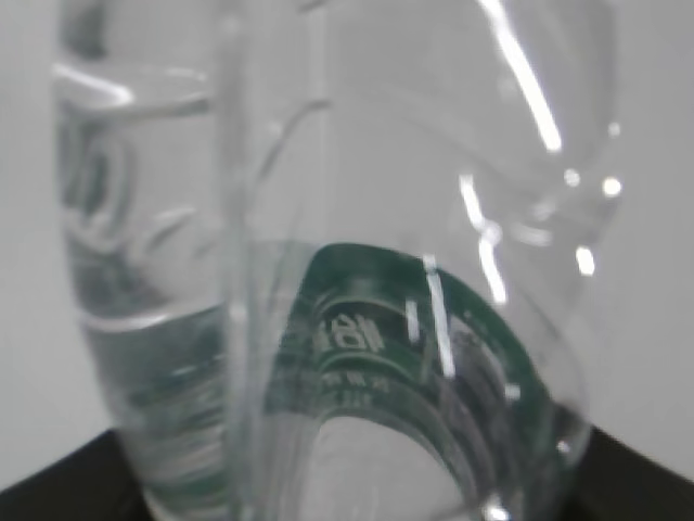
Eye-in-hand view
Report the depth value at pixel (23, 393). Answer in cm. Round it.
31 centimetres
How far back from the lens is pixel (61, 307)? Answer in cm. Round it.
34 centimetres
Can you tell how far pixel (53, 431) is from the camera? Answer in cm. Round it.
34 centimetres
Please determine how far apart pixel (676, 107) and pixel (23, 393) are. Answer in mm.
431 millimetres
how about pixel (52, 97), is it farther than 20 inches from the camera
No
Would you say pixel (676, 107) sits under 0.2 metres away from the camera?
No
